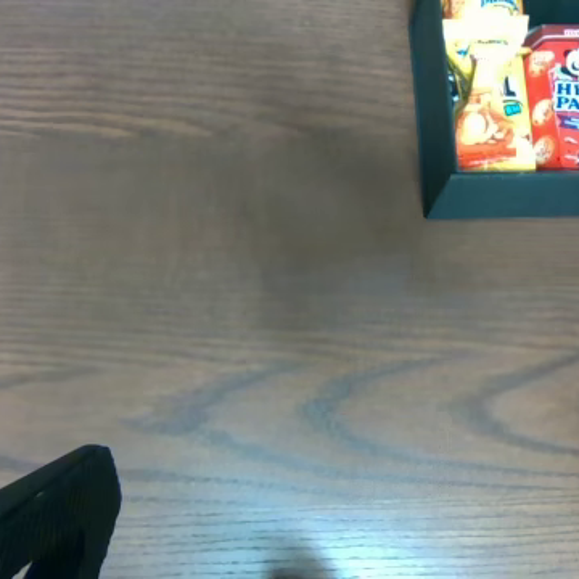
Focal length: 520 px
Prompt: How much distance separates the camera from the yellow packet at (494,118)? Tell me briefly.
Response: Roughly 38.3 cm.

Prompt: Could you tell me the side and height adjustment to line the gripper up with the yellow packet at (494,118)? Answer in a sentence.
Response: I'd say 10.5 cm right and 1.7 cm up.

